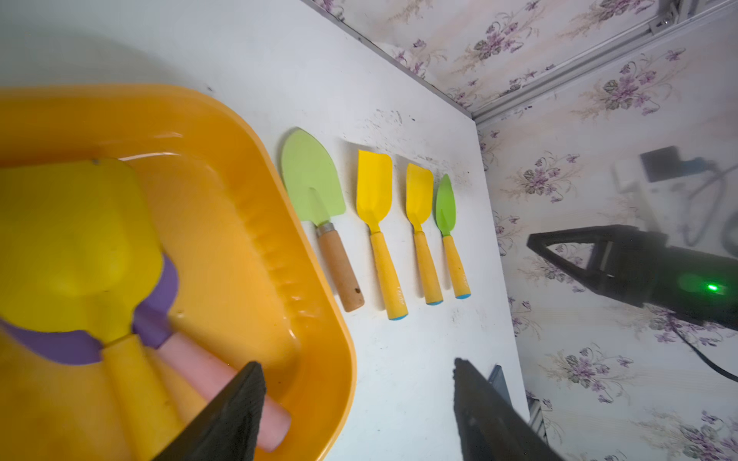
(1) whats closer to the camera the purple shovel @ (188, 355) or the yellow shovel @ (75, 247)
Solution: The yellow shovel.
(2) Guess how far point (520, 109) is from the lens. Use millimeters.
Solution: 704 millimeters.
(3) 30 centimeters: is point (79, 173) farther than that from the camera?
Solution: No.
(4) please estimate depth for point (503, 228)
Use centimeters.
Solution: 74.0 centimeters.
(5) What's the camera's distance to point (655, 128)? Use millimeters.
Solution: 538 millimeters.
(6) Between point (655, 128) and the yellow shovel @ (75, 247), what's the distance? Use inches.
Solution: 35.0 inches.
